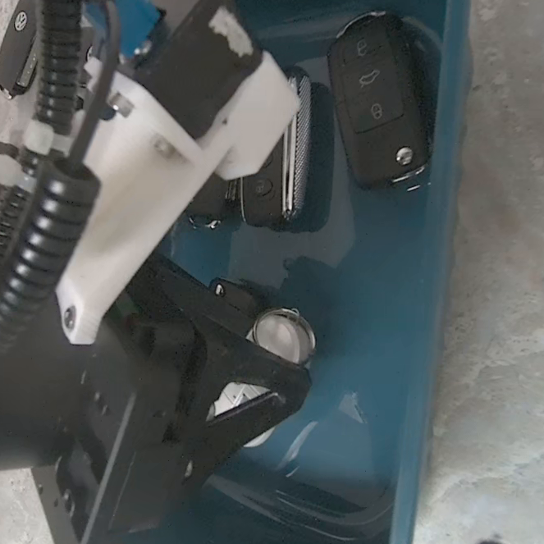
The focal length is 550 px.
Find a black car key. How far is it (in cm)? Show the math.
Position in the image: (375, 105)
Edges: (364, 16), (389, 183)
Apparent span = sqrt((389 - 364)^2 + (183 - 16)^2) = 169 px
True span: about 6.7 cm
Depth = focal length * true span / apparent span = 550 * 6.7 / 169 = 21.8 cm
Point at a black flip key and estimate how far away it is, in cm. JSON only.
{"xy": [14, 61], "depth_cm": 40.3}
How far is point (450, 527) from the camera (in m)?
0.215
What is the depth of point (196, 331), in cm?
17.7
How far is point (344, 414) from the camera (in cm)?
24.1
